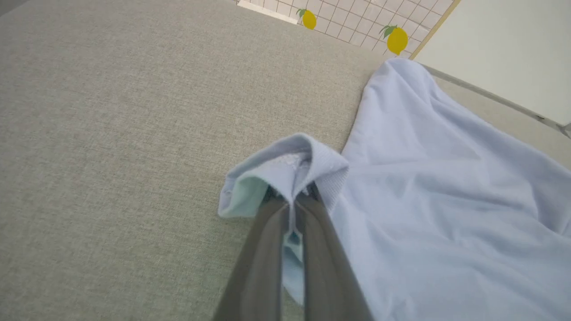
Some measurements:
The image puts the spot at (55,39) at a depth of 21.4 centimeters.
The spot at (420,116) lies at roughly 26.5 centimeters from the camera.
The spot at (388,87) is at a depth of 27.4 centimeters.
Between the spot at (327,59) and the spot at (66,125), the one lying at greater depth is the spot at (327,59).
Between the spot at (462,54) and the spot at (189,103), the one that comes first in depth is the spot at (189,103).
Between the spot at (327,59) and the spot at (462,54), the distance is 104.9 centimeters.
The Euclidean distance from the spot at (189,103) to the spot at (66,125) measures 9.6 centimeters.
